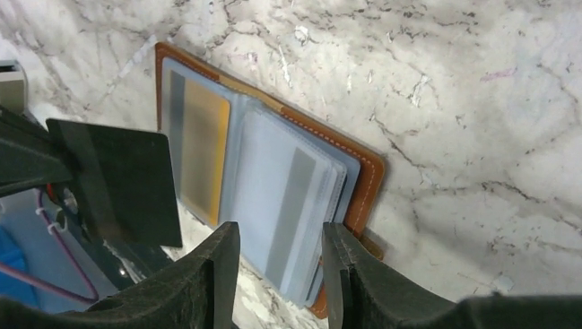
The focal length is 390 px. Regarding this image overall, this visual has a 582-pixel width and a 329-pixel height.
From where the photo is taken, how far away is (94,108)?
0.334 m

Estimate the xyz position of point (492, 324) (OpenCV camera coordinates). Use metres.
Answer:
(0.017, 0.014, 0.032)

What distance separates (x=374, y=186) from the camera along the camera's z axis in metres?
0.162

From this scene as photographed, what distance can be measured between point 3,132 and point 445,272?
0.198 meters

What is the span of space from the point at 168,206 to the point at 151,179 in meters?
0.019

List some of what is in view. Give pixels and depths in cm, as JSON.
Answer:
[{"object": "dark card", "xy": [114, 179], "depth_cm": 19.0}]

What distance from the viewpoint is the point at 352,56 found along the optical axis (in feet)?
0.520

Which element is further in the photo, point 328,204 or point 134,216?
point 134,216

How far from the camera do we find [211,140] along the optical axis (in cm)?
21.8

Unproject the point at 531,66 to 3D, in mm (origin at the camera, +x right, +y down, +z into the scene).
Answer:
(74, -30, 119)

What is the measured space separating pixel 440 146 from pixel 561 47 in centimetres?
4.8

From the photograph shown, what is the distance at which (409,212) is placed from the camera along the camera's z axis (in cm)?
16.1

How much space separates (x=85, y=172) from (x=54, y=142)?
0.019 meters

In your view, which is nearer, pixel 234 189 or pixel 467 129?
pixel 467 129

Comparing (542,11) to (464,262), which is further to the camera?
(464,262)

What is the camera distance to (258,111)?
0.190 meters

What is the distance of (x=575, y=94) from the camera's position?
0.113 metres

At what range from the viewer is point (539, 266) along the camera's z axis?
0.133m
